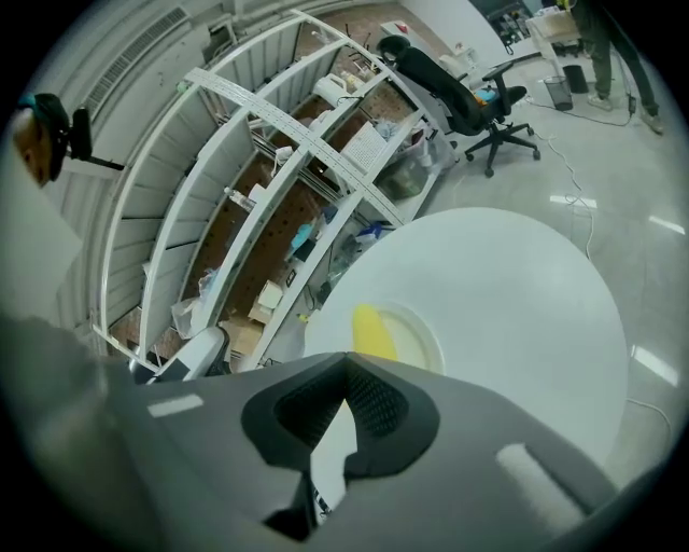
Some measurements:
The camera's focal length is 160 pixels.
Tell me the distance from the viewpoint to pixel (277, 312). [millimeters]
Close to 1006 mm.
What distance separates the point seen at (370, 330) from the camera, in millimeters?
It's roughly 195 mm from the lens.
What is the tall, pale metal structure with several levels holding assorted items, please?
A shelving unit
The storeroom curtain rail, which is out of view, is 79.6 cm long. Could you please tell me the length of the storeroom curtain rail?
The storeroom curtain rail is 79.6 cm long.
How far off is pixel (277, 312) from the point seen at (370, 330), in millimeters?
I'd say 963 mm.
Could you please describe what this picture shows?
A fisheye view from a gripper shows a round white table in a cluttered indoor workspace, with metal shelving, furniture and a person standing in the background.
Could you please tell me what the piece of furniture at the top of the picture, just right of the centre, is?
It is an office chair.
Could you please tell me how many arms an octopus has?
Eight arms
